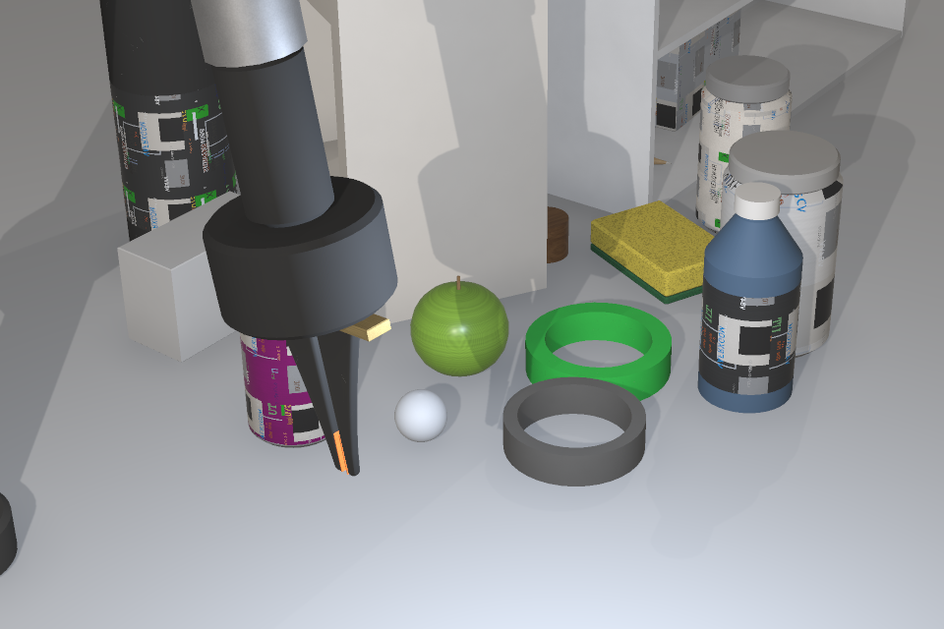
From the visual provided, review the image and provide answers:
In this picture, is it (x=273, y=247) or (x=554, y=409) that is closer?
(x=273, y=247)

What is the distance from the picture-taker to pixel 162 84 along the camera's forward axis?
1.377 metres

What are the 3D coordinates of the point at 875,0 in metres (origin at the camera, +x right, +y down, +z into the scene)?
(0.400, -0.312, 1.858)

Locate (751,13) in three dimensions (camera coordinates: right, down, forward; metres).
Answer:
(0.284, -0.306, 1.903)

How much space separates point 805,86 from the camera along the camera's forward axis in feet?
5.712

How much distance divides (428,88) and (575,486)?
30.4cm

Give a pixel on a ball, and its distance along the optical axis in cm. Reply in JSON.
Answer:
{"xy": [421, 416], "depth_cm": 123.8}

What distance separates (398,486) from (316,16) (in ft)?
1.685

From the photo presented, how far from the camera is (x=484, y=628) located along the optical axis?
1.093 m

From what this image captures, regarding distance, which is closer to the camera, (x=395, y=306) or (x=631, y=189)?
(x=395, y=306)

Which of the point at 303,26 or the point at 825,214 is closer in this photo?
the point at 303,26

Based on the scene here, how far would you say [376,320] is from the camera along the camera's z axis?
33.64 inches

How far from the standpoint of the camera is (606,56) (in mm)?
1479

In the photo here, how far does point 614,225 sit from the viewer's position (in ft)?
4.812

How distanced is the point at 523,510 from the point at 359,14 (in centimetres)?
35.4

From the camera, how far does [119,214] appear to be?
1557 mm

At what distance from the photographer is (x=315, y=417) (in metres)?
1.244

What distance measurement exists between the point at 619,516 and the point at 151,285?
0.385 meters
